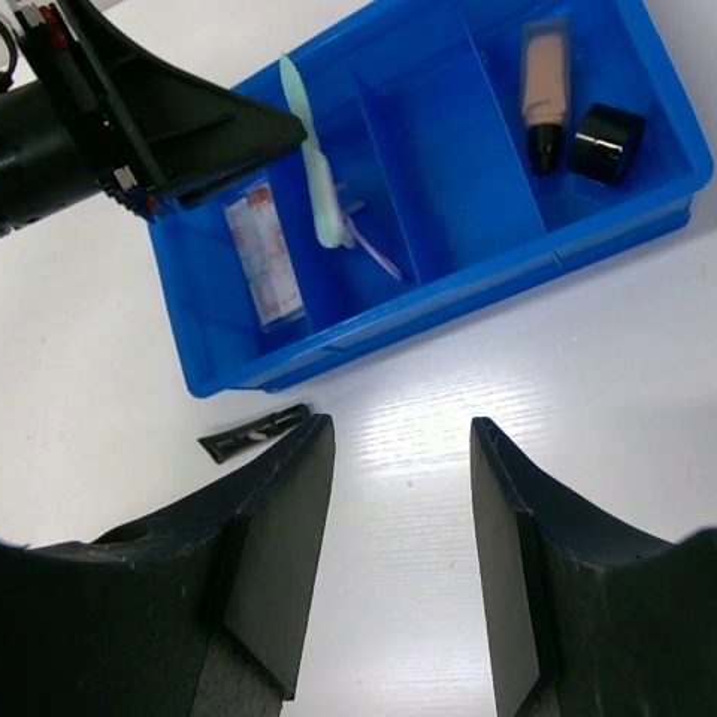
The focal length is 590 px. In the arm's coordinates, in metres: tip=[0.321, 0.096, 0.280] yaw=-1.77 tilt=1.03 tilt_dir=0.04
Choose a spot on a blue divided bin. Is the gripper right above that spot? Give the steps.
Blue divided bin: at (414, 81)
Where the gripper would land: (562, 425)
Gap right in the picture ≈ -0.101 m
Gap up in the picture ≈ 0.258 m
Picture right, in the arm's axes = (cos(yaw), sin(yaw)) = (cos(-1.77), sin(-1.77)) = (-0.198, -0.980)
Picture up, in the arm's axes = (-sin(yaw), cos(yaw)) = (0.980, -0.198)
Move = gap right × picture right + gap up × picture up = -0.101 × (-0.198, -0.980) + 0.258 × (0.980, -0.198) = (0.273, 0.048) m
New position = tip + move = (0.321, 0.096) + (0.273, 0.048) = (0.594, 0.144) m
Length of the move = √(0.273² + 0.048²) = 0.277 m
Lined up (within 0.02 m)? 0.277 ≥ 0.02, so no
